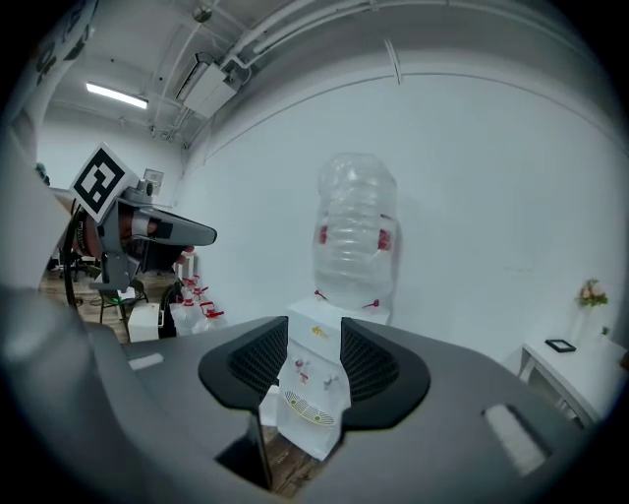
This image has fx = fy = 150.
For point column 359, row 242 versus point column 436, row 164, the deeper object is point column 436, row 164.
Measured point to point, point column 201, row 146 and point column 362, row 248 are 3.34 metres apart.
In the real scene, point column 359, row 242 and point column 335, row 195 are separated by 0.15 metres, point to point.
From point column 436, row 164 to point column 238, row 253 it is 1.30 metres.
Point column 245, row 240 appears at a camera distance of 1.02 metres.
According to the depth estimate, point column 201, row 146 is 2.03 metres from the camera.
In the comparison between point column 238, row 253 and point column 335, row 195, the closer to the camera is point column 335, row 195.
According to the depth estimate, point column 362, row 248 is 0.38 metres from the camera.
